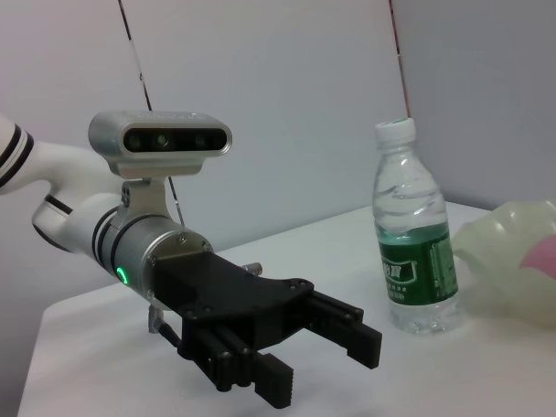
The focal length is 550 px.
Input: Can you see whether pixel <189, 352> or pixel <541, 81> is farther from the camera? Format: JSON
Output: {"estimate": "pixel <541, 81>"}
Input: How far off is pixel <134, 306> from whoever took this picture? I need it in inches. No need to be exact. Format: JSON
Output: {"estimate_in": 27}
Input: Hey, which is nearer the camera, pixel <481, 118> or pixel <340, 414>? Format: JSON
Output: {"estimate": "pixel <340, 414>"}
Input: Which is nearer to us in this shot, pixel <101, 26> or pixel <283, 203>? Format: JSON
Output: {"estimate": "pixel <101, 26>"}
Input: How far is it from pixel <340, 414> over to pixel <481, 118>? I need it in inches. No need to be exact. Format: JSON
Output: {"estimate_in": 20}
Input: How far apart, point to point, are pixel <134, 306> and pixel <189, 352>? I need it in inches. No need to be exact. Format: JSON
Output: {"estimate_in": 17}
